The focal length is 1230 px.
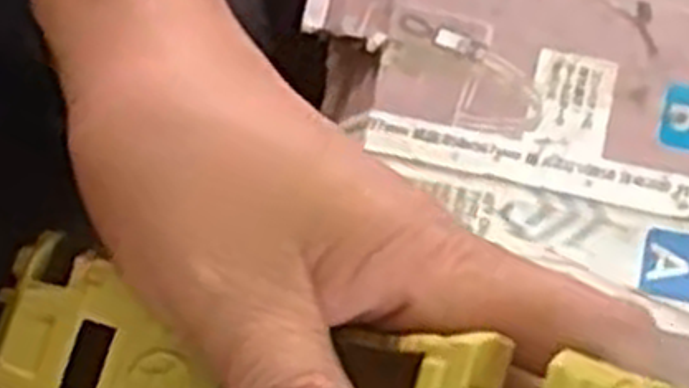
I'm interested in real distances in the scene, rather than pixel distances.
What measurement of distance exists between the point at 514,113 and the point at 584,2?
4.1 centimetres

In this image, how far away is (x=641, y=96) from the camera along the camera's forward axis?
1.180 ft

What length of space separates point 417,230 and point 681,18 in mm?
151

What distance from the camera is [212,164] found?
25.1 centimetres

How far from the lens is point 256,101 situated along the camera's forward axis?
26.3 cm

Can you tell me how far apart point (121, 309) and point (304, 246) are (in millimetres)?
50

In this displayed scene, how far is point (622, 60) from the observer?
363 mm

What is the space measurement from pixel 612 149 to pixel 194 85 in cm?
14.6

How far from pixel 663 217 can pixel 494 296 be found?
0.116 metres

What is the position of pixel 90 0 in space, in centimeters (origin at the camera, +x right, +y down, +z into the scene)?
(-5.4, -4.1, 27.0)

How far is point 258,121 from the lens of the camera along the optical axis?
0.259 m

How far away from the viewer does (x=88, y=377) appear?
0.887ft

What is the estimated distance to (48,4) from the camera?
10.94 inches

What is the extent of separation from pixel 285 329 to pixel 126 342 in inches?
1.77

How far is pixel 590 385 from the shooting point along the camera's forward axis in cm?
22.2

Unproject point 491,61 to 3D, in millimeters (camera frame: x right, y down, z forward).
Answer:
(44, -39, 366)

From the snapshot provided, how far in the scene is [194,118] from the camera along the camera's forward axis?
254 millimetres

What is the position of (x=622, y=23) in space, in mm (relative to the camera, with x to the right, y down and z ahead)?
(83, -50, 366)
